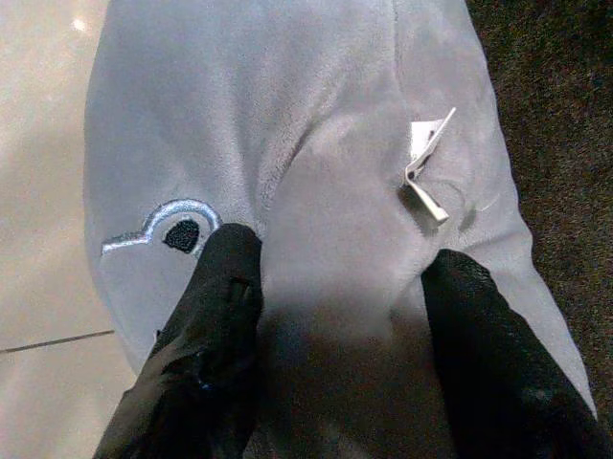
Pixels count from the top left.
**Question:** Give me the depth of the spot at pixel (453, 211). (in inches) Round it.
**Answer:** 4

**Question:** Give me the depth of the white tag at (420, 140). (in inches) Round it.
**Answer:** 4

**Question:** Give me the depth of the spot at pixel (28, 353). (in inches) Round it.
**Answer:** 16

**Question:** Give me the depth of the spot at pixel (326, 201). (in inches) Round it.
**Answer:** 3

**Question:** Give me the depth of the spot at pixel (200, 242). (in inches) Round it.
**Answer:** 4

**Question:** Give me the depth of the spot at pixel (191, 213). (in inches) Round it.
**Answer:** 4

